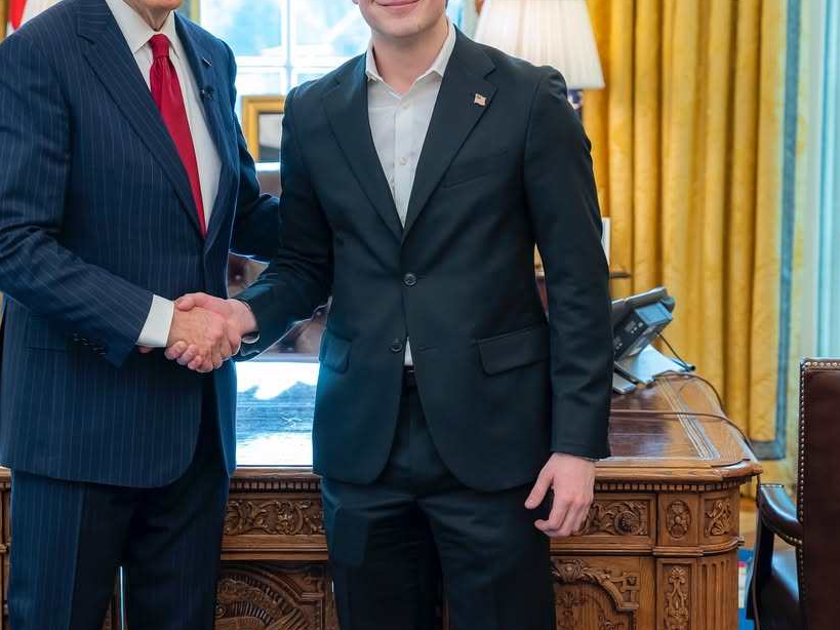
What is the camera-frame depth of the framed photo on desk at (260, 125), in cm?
457.0
